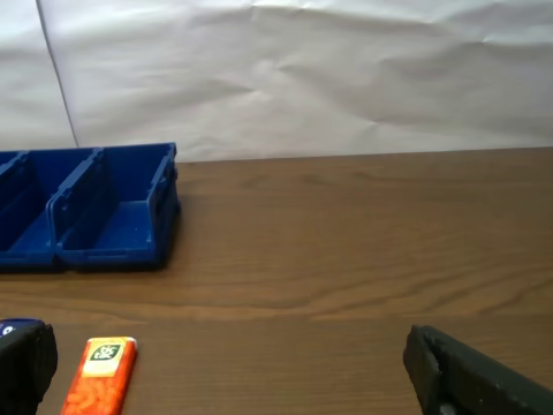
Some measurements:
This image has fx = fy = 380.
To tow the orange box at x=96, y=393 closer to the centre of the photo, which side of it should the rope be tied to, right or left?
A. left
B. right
B.
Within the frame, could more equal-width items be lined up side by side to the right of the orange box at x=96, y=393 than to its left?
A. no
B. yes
B.
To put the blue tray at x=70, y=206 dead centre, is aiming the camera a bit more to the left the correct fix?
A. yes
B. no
A.
